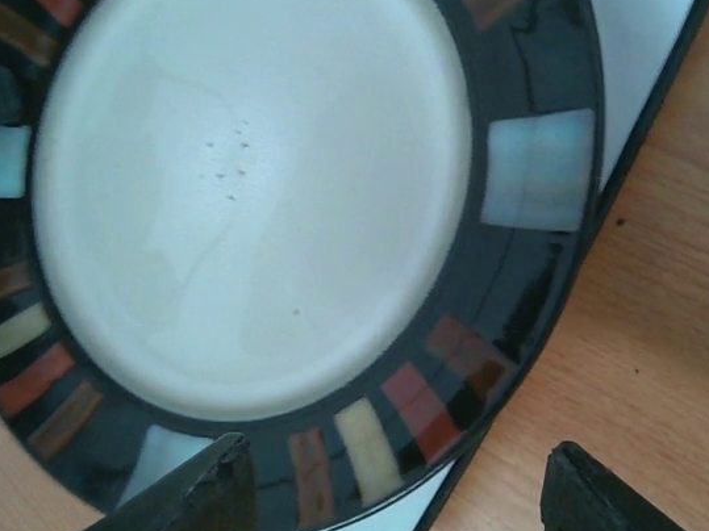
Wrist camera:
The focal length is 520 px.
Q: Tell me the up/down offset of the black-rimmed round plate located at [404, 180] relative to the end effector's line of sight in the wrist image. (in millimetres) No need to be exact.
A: up: 29
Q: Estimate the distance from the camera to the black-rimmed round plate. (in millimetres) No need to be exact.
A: 152
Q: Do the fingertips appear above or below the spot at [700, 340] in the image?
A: below
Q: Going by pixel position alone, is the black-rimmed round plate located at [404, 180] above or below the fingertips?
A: above
